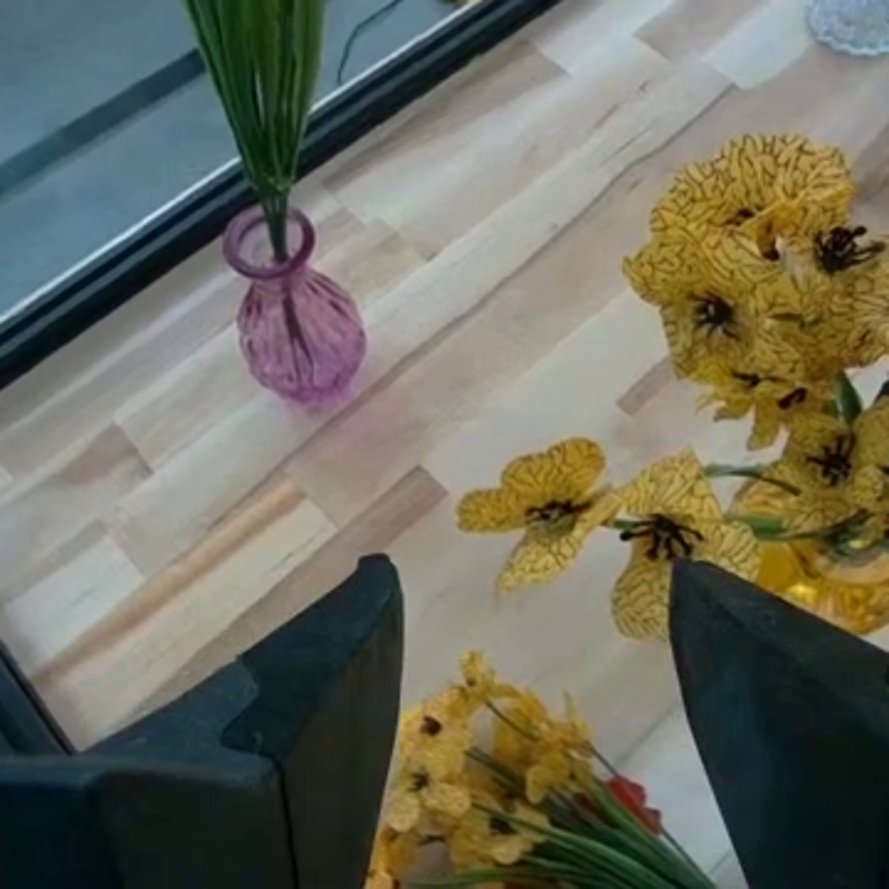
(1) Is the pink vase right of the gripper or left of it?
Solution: left
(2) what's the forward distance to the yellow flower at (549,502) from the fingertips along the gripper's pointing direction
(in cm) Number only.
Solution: 3.2
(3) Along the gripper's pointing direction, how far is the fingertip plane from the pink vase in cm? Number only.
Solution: 26.1
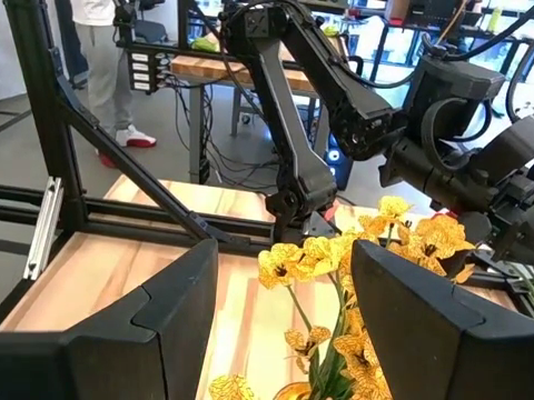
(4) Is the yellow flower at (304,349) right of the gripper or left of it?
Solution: right
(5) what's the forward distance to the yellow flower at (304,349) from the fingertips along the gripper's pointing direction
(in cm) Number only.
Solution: 7.2
